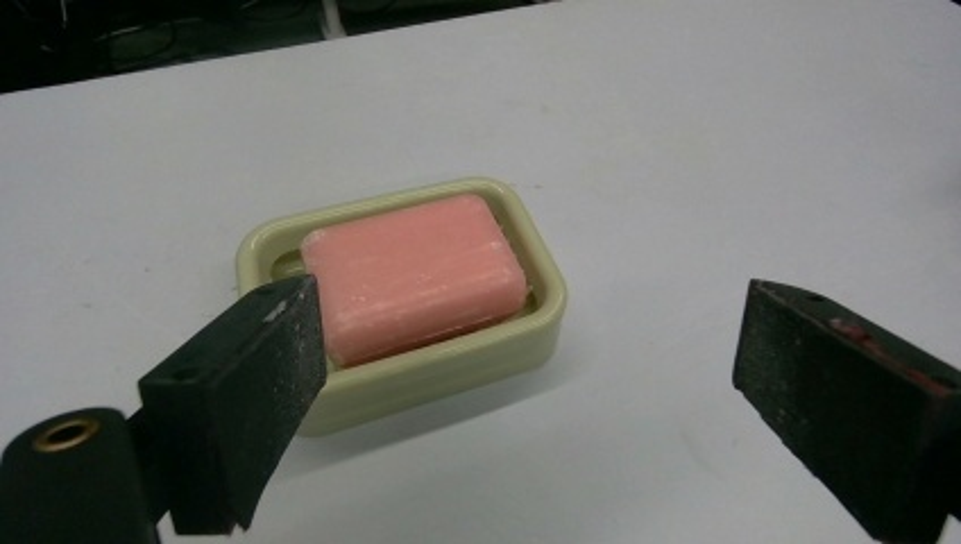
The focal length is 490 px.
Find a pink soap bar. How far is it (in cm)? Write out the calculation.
Pixel: (415, 266)
Endpoints: (398, 210), (432, 340)
Apparent size = sqrt((432 - 398)**2 + (340 - 210)**2) = 134 px
True size ~ 5.3 cm
Depth = focal length * true size / apparent size = 490 * 5.3 / 134 = 19.4 cm
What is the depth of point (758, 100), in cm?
33.2
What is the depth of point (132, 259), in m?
0.229
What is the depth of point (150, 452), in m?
0.062
